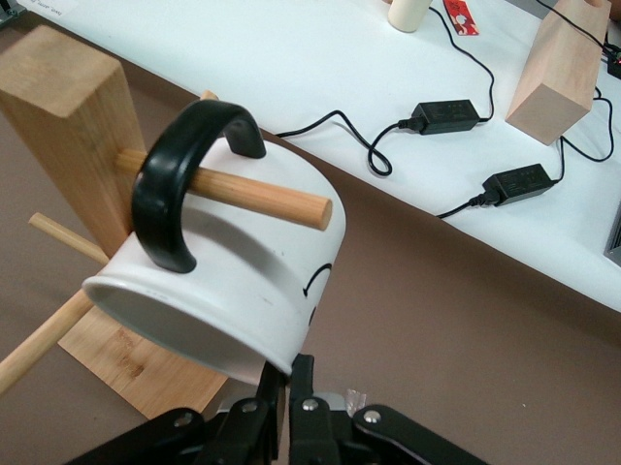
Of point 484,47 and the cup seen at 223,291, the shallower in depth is the cup seen at 223,291.
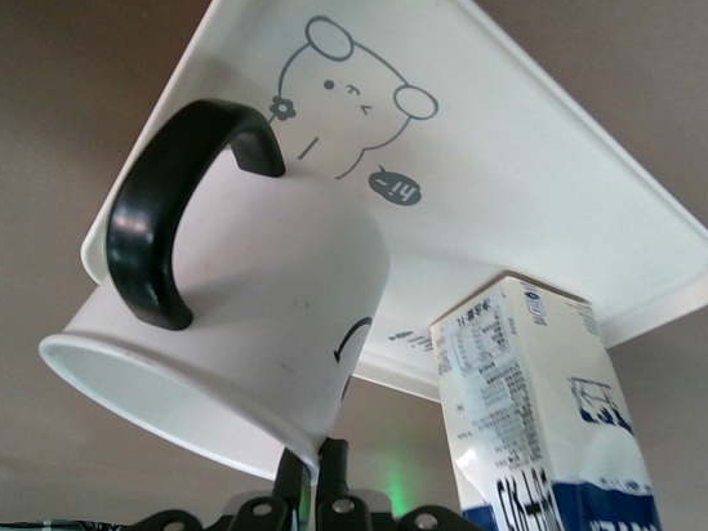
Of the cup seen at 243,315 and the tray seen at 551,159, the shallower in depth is the cup.
